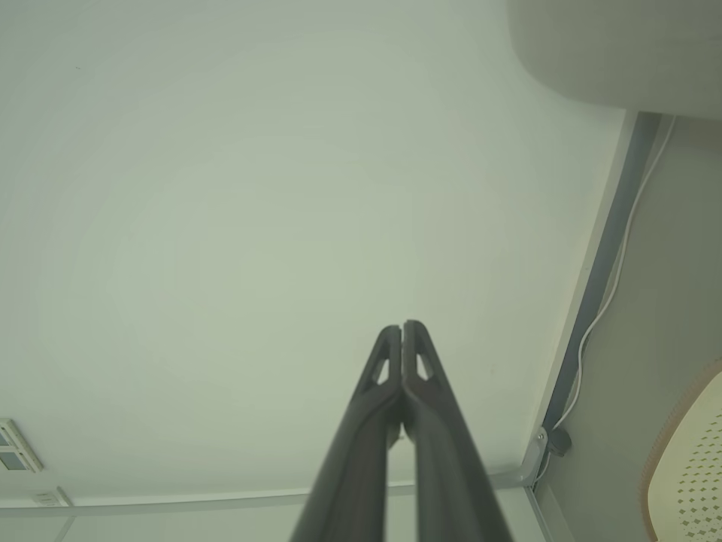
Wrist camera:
Q: What's the camera depth reading for point (194, 199), in centimeters? No need to be exact.
A: 65 cm.
Q: What's the camera depth reading for point (607, 314), in centimeters? No need to be exact.
A: 71 cm.
Q: What's the camera depth reading for point (544, 185), in centimeters? No need to be exact.
A: 66 cm.
Q: What's the camera depth reading for point (664, 194), in centimeters? No need to be exact.
A: 58 cm.
Q: What's the camera depth reading for point (116, 56), in centimeters? No need to be exact.
A: 56 cm.
